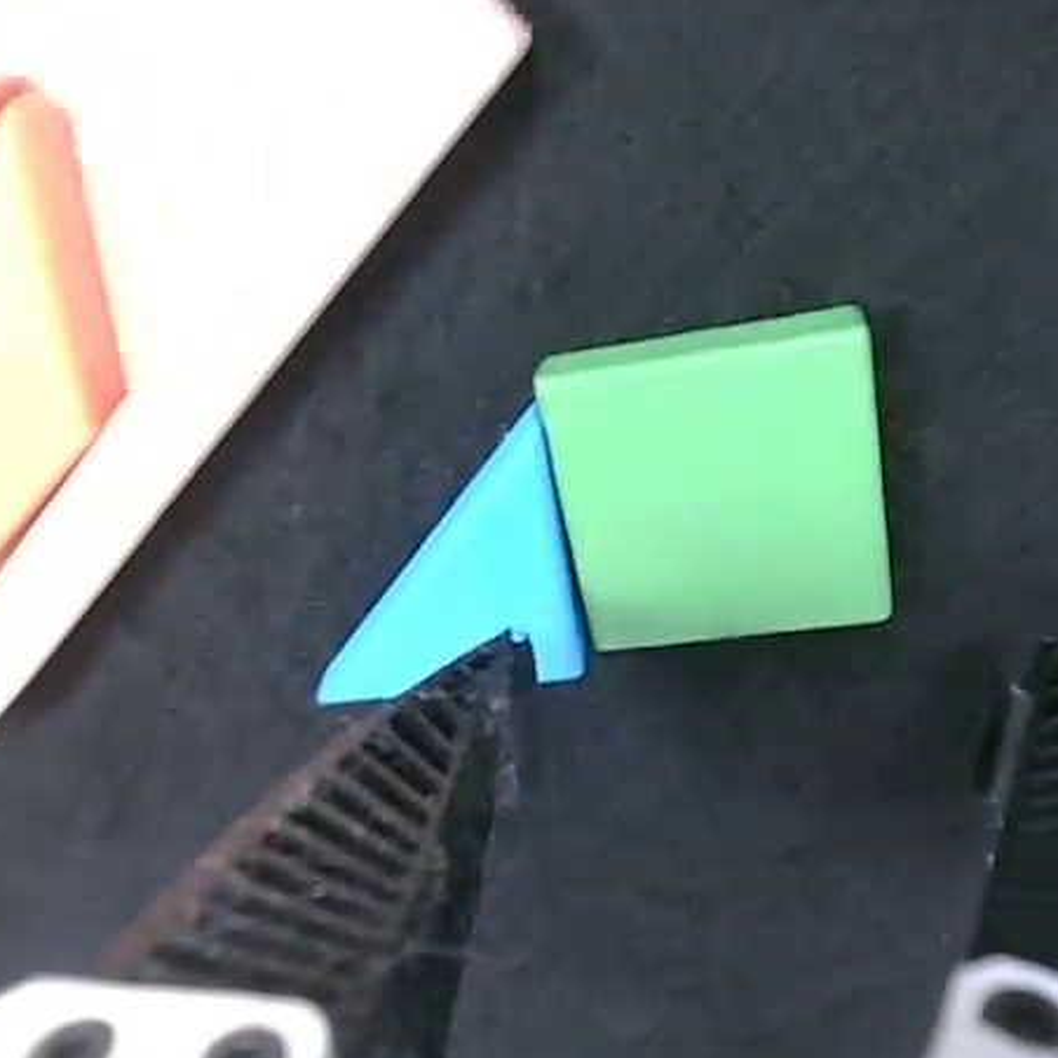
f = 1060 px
1. Look at the green square: is the blue triangle to its left or its right in the photo?
left
2. Quick check: is the green square more than 1.6 cm wide?
Yes.
